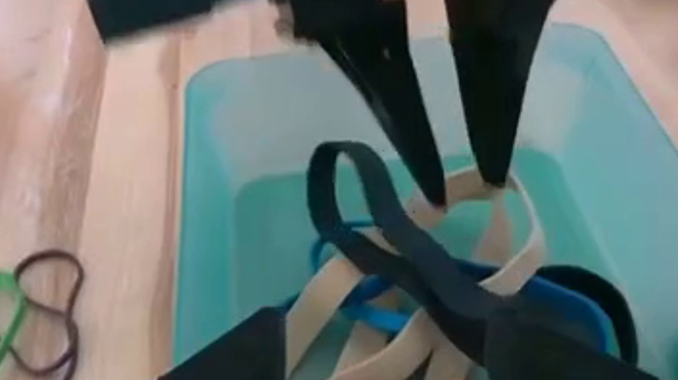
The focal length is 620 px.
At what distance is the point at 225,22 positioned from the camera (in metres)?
0.427

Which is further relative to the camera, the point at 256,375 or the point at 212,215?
the point at 212,215

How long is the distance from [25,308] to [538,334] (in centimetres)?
25.3

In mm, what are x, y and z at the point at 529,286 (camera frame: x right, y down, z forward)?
(71, 36, 231)

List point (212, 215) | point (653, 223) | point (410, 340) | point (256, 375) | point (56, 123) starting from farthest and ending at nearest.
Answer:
point (56, 123), point (212, 215), point (653, 223), point (410, 340), point (256, 375)

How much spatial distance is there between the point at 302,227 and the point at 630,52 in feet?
0.761

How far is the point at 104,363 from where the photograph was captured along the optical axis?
254 millimetres

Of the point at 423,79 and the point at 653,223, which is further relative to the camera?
the point at 423,79

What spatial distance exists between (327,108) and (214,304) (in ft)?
0.353

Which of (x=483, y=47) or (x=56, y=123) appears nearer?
(x=483, y=47)

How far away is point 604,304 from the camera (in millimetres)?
237

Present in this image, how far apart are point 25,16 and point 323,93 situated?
0.914 ft

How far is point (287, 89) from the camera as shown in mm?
289

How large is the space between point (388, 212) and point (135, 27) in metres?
0.107

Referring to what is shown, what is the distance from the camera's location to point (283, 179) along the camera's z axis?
0.321 meters

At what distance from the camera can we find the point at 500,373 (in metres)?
0.098

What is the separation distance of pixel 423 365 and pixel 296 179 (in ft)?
0.413

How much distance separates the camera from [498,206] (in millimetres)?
266

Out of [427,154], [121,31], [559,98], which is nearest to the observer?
[121,31]

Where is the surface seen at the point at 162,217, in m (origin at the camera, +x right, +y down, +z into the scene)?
(-0.088, 0.014, 0.309)

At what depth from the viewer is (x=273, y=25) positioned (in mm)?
421

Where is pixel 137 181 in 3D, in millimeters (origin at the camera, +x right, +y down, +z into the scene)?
(-106, -4, 326)

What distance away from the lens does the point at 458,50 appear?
0.640ft
